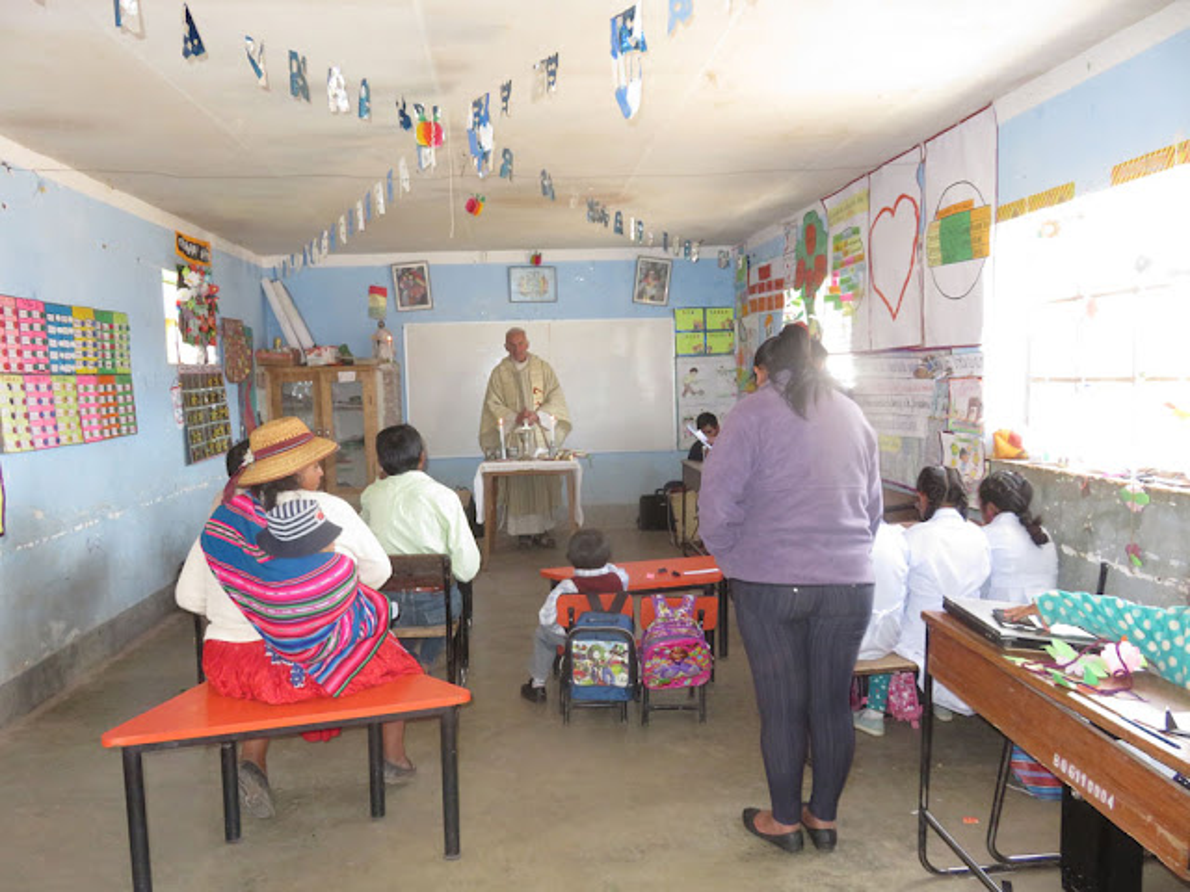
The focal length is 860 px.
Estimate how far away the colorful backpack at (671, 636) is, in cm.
336.9
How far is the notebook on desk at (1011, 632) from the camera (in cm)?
201.8
